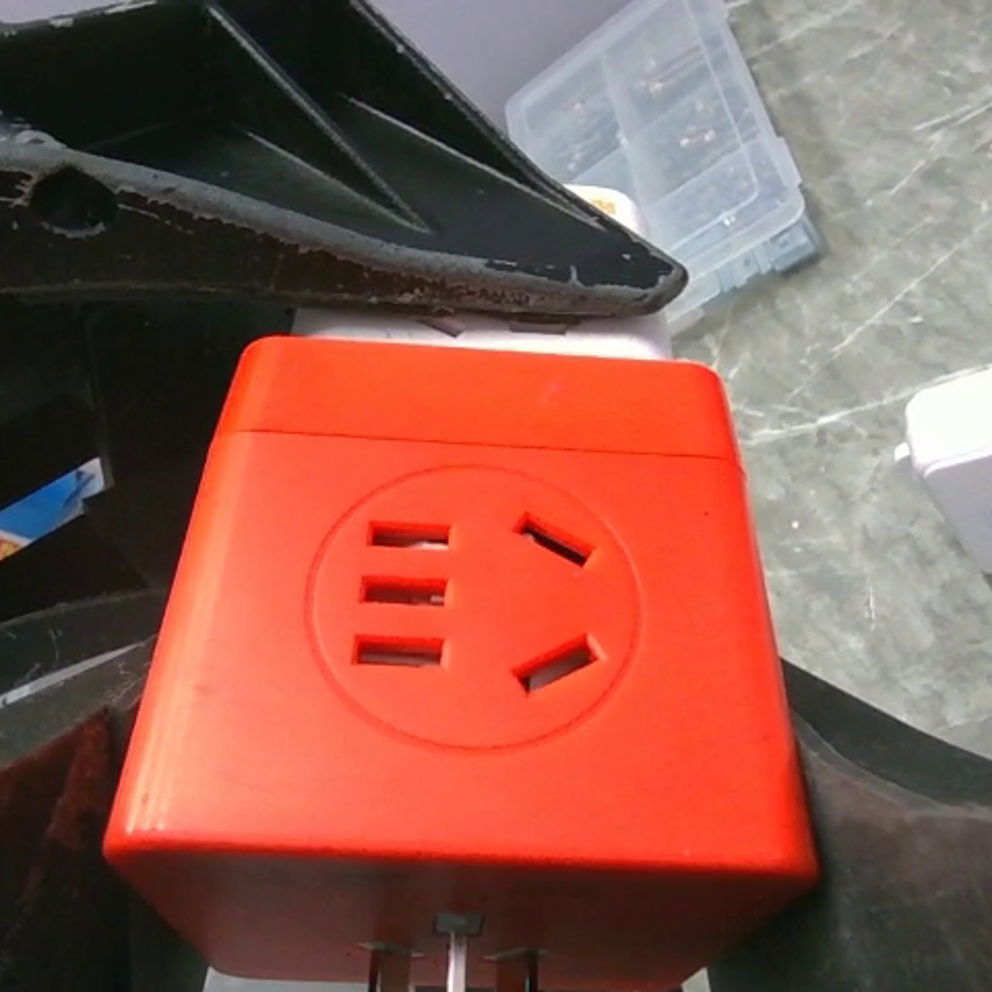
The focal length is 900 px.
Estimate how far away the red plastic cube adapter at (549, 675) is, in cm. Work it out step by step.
Real span ≈ 5.7 cm
Opposite edges: (158, 650), (783, 691)
Span in the image = √((783 − 158)² + (691 − 650)²) = 626 px
Distance from the camera = focal length × real span ÷ span in the image = 900 × 5.7 ÷ 626 = 8.2 cm
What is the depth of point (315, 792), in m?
0.074
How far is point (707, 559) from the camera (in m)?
0.090
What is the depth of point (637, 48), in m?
0.491
